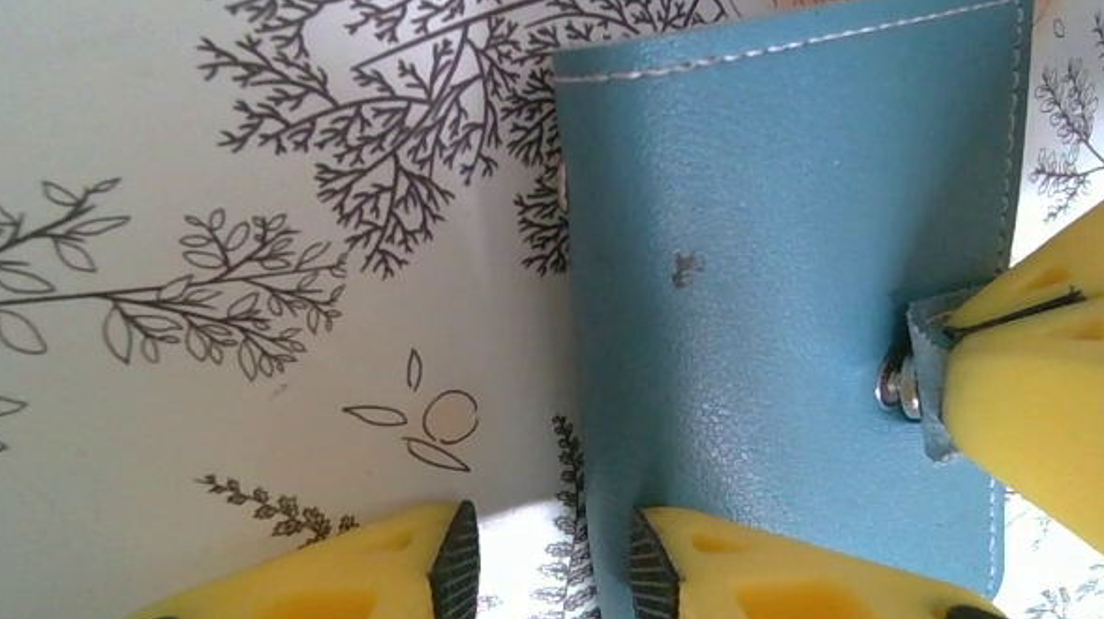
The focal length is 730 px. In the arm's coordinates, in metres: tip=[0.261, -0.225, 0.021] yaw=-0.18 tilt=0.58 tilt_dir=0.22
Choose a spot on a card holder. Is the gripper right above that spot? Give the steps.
Card holder: pixel (787, 177)
Spot straight below the gripper: (532, 506)
Gap right in the image ~ 0.023 m
Gap up in the image ~ 0.045 m
Image right, in the arm's axes = (cos(yaw), sin(yaw)) = (cos(-0.18), sin(-0.18)) = (0.984, -0.179)
Image up, in the arm's axes = (-sin(yaw), cos(yaw)) = (0.179, 0.984)
Move = gap right * image right + gap up * image up = 0.023 * (0.984, -0.179) + 0.045 * (0.179, 0.984) = (0.031, 0.040) m
Goal = tip + move = (0.261, -0.225) + (0.031, 0.040) = (0.292, -0.185) m
Distance to move = sqrt(0.031**2 + 0.040**2) = 0.051 m
Lined up (within 0.02 m)? 0.051 >= 0.02, so no
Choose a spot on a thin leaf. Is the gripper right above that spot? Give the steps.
Thin leaf: pixel (19, 332)
Spot straight below the gripper: (532, 506)
Gap right in the image ~ -0.053 m
Gap up in the image ~ 0.035 m
Image right, in the arm's axes = (cos(yaw), sin(yaw)) = (cos(-0.18), sin(-0.18)) = (0.984, -0.179)
Image up, in the arm's axes = (-sin(yaw), cos(yaw)) = (0.179, 0.984)
Move = gap right * image right + gap up * image up = -0.053 * (0.984, -0.179) + 0.035 * (0.179, 0.984) = (-0.046, 0.044) m
Goal = tip + move = (0.261, -0.225) + (-0.046, 0.044) = (0.215, -0.181) m
Distance to move = sqrt((-0.046)**2 + 0.044**2) = 0.064 m
Lined up (within 0.02 m)? 0.064 >= 0.02, so no
